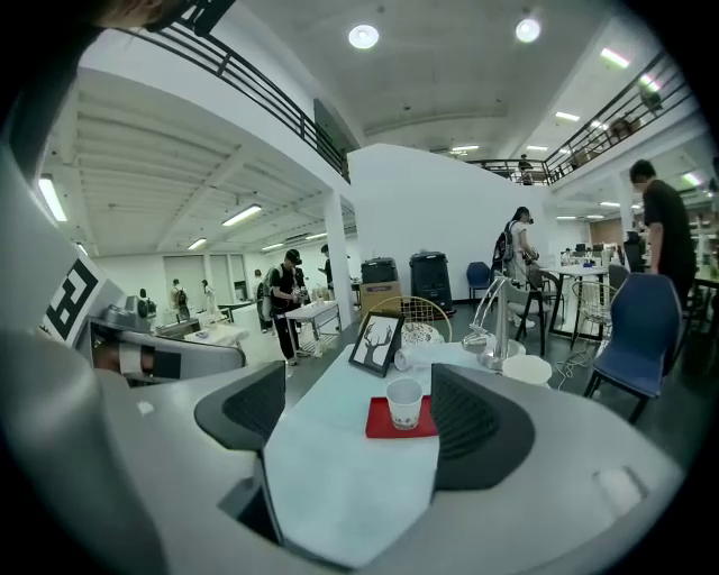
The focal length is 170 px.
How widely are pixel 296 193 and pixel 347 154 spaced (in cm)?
156.0

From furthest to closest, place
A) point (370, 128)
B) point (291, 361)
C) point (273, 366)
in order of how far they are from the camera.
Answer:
point (370, 128), point (291, 361), point (273, 366)

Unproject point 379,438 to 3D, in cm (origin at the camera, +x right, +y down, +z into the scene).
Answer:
(4.2, 30.0, 25.9)

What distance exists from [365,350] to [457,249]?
9.842 ft

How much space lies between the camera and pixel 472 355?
459 mm

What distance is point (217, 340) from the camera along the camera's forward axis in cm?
142.3

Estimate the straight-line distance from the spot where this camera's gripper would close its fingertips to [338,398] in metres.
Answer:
0.379

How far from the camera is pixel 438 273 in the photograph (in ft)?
7.859

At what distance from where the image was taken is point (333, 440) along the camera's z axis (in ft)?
0.862

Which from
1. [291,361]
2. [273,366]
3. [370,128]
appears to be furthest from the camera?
[370,128]

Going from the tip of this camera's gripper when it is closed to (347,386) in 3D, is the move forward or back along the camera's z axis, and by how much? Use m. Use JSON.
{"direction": "forward", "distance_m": 0.329}

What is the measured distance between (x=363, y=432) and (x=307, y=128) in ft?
11.833

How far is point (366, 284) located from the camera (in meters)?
2.631

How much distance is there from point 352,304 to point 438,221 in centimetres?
219.2

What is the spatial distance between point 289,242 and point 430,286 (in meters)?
4.562

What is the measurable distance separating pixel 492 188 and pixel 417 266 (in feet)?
7.523

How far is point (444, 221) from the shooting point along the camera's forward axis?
283.3 centimetres

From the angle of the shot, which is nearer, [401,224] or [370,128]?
[401,224]

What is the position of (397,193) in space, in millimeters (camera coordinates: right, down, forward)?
(780, -1760, 3065)

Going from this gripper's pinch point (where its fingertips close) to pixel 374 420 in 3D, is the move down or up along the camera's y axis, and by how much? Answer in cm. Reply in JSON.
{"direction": "down", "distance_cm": 23.8}

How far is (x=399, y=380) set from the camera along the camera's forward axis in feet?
1.029

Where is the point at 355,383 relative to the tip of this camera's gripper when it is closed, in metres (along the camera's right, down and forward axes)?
(0.002, 0.235, 0.340)

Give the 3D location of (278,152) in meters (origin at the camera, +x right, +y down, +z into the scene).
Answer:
(-0.899, -1.490, 1.543)

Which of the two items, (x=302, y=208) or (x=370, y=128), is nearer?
(x=302, y=208)

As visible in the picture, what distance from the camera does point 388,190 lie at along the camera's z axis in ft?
10.220

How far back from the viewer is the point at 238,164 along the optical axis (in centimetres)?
155.2
